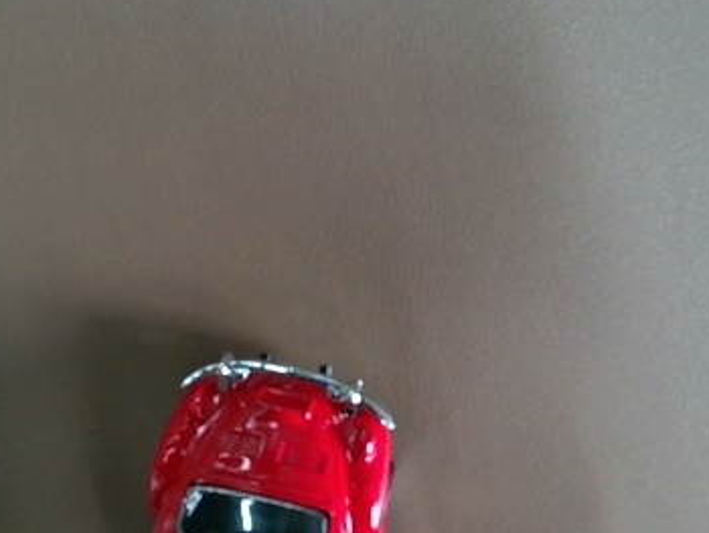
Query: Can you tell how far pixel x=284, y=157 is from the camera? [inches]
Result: 6 inches.
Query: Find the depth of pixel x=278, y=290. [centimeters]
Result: 15 centimeters.
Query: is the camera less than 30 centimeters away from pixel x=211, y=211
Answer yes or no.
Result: Yes.
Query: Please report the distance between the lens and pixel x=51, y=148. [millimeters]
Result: 147 millimeters.
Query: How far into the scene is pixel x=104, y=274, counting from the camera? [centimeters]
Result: 15 centimeters.
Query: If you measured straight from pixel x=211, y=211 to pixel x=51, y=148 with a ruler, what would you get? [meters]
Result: 0.03 meters.
